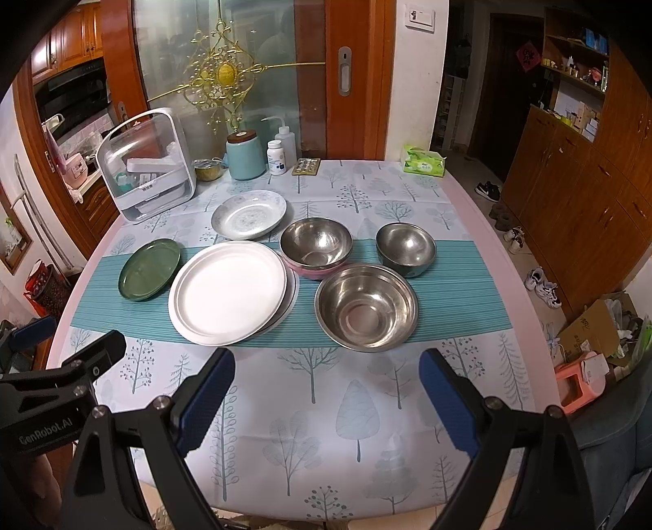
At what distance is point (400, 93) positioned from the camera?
568mm

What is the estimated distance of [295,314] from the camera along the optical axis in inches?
15.78

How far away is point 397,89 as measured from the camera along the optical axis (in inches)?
21.93

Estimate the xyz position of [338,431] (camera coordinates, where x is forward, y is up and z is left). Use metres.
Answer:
(0.288, -0.200, -0.015)

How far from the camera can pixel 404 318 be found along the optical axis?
1.183 ft

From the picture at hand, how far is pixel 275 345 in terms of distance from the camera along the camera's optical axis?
36.7 centimetres

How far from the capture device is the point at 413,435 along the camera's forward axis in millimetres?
279

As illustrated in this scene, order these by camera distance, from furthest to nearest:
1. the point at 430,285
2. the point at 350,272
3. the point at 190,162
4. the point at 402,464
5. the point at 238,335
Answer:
1. the point at 190,162
2. the point at 430,285
3. the point at 350,272
4. the point at 238,335
5. the point at 402,464

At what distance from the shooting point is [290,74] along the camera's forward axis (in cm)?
55.3

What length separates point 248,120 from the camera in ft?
2.130

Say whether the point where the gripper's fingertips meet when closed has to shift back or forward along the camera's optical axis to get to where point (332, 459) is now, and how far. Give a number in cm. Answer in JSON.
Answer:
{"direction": "forward", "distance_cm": 13.4}

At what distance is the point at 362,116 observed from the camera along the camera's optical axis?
0.642 meters

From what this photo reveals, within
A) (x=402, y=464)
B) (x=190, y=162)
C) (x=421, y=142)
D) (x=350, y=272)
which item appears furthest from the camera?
(x=421, y=142)

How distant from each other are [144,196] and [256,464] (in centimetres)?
67.6

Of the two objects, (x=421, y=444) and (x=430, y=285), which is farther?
(x=430, y=285)

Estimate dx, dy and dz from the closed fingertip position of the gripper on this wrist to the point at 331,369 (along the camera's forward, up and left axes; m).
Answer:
(0.215, -0.092, -0.005)

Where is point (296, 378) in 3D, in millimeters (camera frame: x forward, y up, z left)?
(336, -139, 44)

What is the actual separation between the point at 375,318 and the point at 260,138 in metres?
0.655

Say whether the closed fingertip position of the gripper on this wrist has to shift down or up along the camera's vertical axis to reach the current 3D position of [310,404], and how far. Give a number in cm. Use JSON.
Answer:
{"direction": "down", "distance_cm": 13.3}

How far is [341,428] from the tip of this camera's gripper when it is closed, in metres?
0.228

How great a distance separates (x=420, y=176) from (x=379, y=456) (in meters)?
0.732

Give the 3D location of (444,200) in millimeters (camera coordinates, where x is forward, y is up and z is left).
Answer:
(608, 220, -323)

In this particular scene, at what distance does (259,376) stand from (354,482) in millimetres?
203

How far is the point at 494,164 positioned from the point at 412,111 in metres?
2.594

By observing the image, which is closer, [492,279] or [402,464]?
[402,464]

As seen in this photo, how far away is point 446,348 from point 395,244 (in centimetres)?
20.7

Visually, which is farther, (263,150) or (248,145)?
(263,150)
